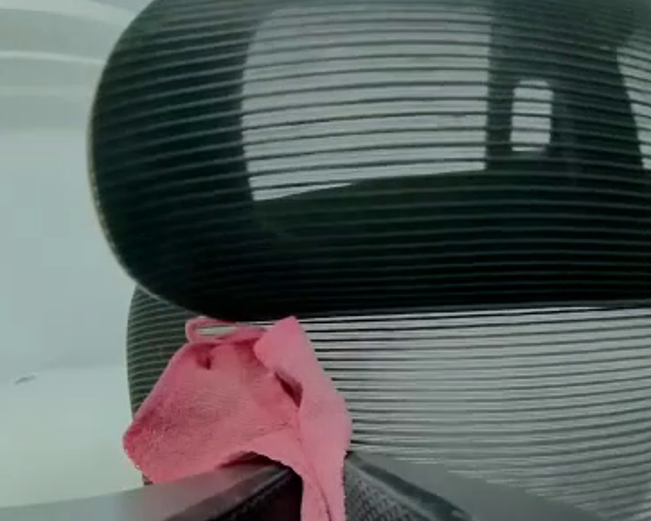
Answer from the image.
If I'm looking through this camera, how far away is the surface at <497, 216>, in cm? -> I'd say 8.0 cm.
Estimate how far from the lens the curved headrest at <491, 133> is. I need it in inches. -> 2.9 in from the camera.
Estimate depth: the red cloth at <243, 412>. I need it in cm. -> 9.7 cm from the camera.
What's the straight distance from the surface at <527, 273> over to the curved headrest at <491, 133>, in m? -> Roughly 0.051 m.
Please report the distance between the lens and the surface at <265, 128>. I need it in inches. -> I'd say 3.1 in.
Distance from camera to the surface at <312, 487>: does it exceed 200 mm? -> No.
